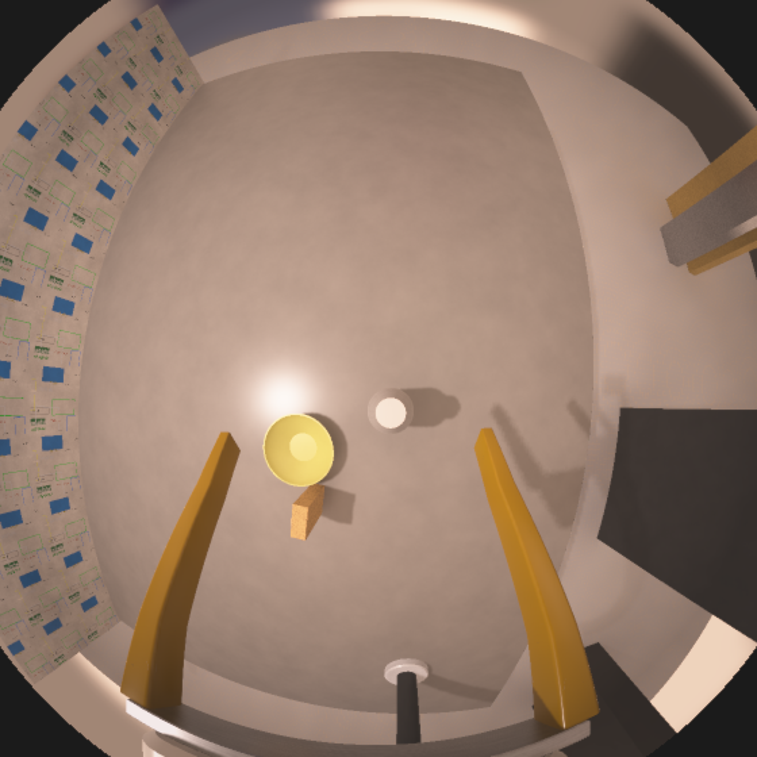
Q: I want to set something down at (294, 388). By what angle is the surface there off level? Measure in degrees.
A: 0
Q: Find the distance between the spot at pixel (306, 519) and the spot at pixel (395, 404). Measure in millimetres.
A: 185
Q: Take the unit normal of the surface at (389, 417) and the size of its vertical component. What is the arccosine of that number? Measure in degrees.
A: 0
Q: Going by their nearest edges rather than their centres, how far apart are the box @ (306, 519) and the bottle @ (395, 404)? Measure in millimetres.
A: 129
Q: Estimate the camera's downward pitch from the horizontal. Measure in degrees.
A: 86
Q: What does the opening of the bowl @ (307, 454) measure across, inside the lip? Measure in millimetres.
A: 102
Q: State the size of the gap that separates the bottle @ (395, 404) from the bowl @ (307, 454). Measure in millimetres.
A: 65
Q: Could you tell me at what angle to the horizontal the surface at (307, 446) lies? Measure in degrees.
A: 1
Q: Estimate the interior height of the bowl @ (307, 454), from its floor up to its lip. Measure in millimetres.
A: 29
